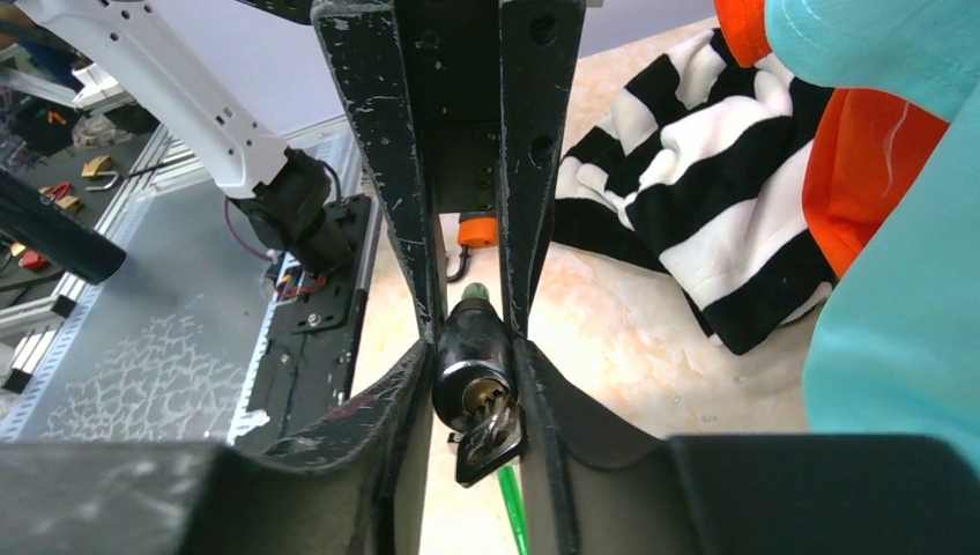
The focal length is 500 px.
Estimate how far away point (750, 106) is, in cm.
39.1
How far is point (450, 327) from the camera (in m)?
0.147
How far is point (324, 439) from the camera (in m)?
0.075
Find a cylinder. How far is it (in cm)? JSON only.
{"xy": [38, 224], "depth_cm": 67.4}
